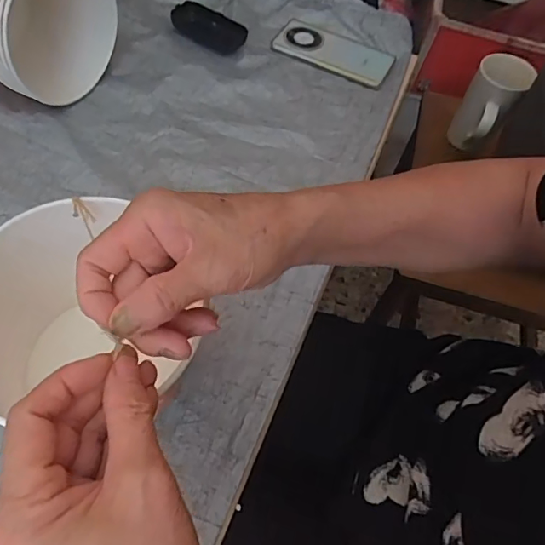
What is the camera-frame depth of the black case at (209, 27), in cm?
68.5
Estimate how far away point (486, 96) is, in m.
0.758
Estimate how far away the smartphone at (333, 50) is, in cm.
68.9
